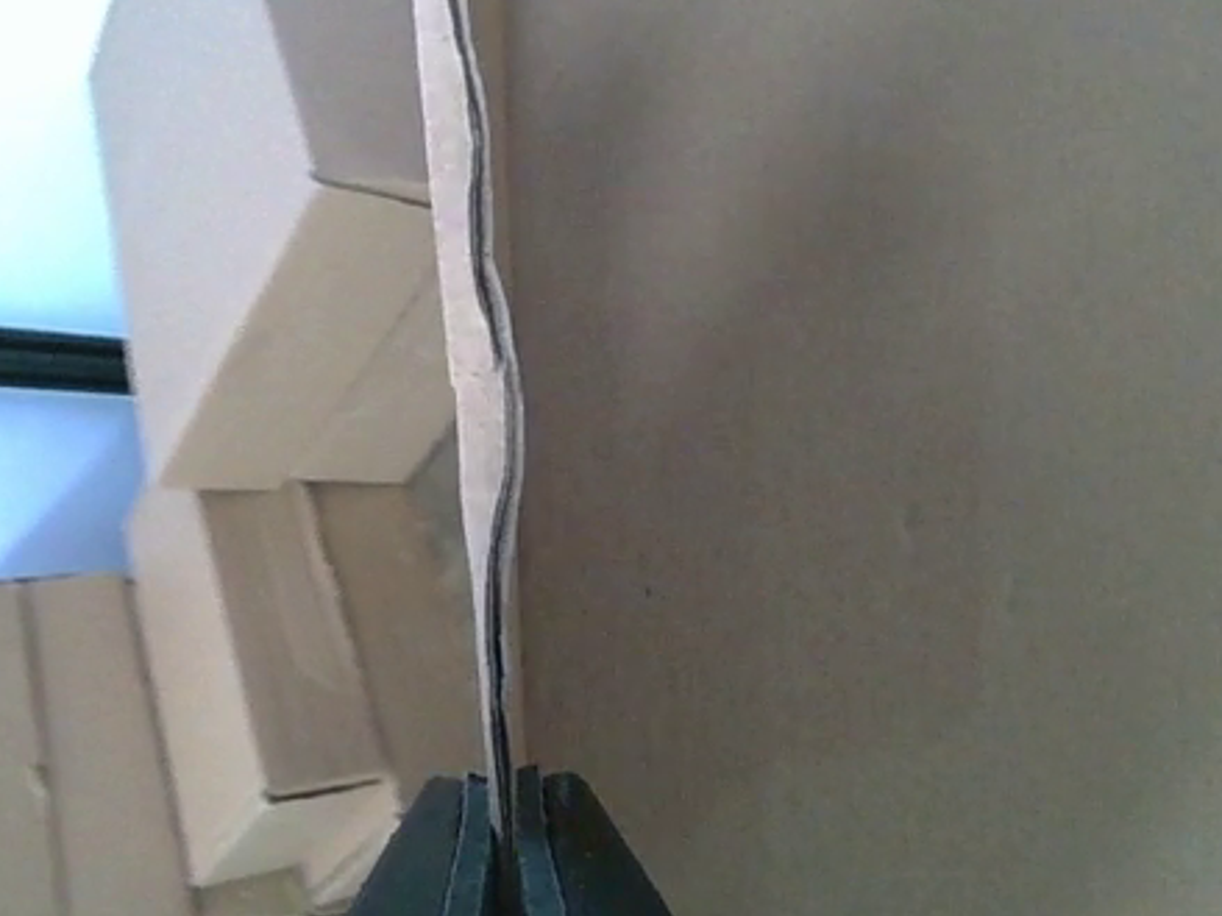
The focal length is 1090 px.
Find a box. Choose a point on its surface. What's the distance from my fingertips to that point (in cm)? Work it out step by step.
Where the fingertips would meet: at (508, 838), depth ≈ 9.5 cm
Box: at (276, 764), depth ≈ 41.9 cm
Forward = object depth − fingertip depth = 41.9 − 9.5 = 32.4 cm
Right of the fingertips ≈ -8.7 cm
Down from the fingertips ≈ 9.0 cm
Distance = √(forward² + right² + down²) = √(32.4² + (-8.7)² + 9.0²) = 34.7 cm
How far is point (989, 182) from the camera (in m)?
0.153
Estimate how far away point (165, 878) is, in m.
0.467
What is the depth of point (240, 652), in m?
0.440
